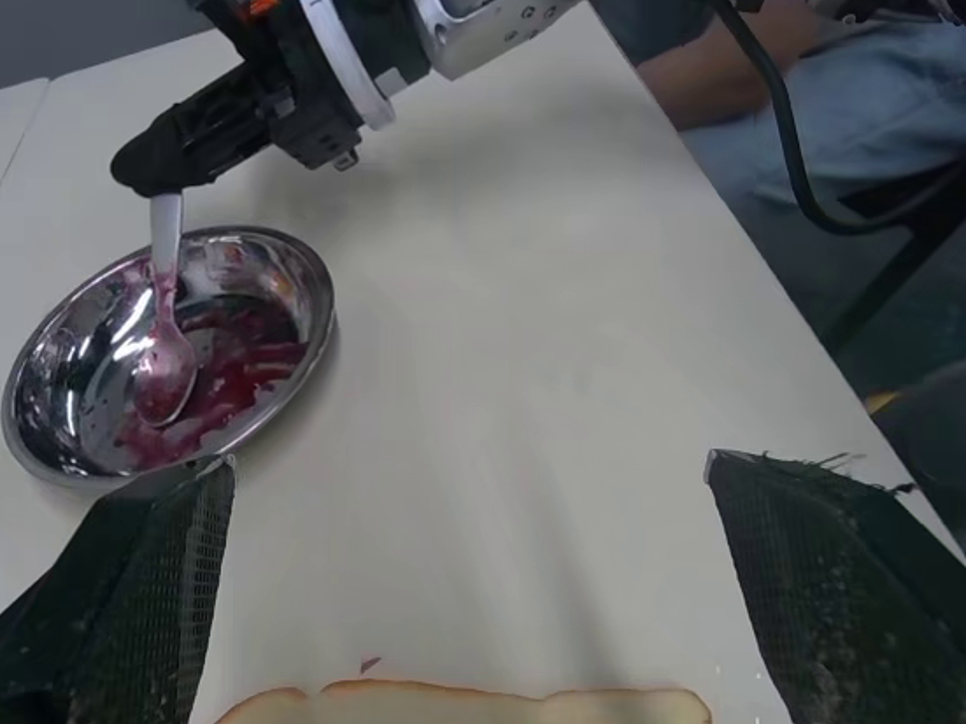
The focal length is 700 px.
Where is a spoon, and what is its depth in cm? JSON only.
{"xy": [165, 367], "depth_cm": 29.5}
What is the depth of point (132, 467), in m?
0.265
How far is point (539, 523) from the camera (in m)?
0.216
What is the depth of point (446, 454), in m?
0.240
